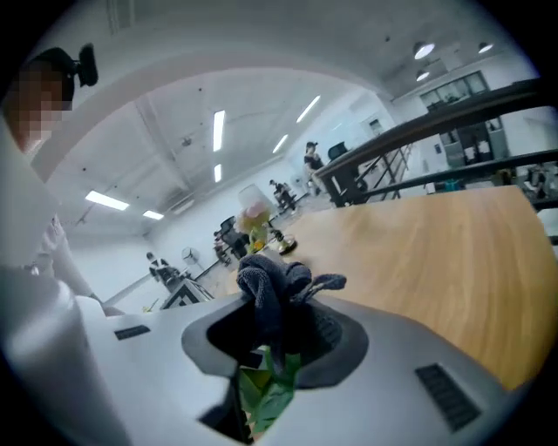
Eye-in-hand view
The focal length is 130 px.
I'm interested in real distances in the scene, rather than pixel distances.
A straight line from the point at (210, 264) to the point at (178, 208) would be 254.1 cm long.
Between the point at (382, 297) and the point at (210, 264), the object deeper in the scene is the point at (210, 264).
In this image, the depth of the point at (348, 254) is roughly 37.8 cm.
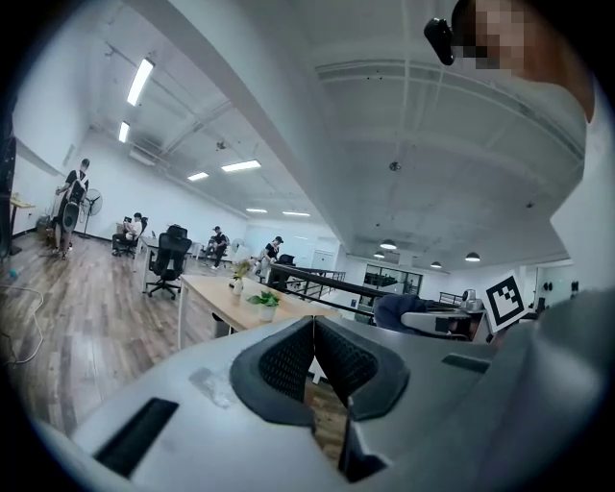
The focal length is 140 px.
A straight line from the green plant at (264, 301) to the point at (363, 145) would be 308.9 cm long.
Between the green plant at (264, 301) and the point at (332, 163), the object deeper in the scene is the point at (332, 163).
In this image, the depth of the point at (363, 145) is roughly 241.3 cm.
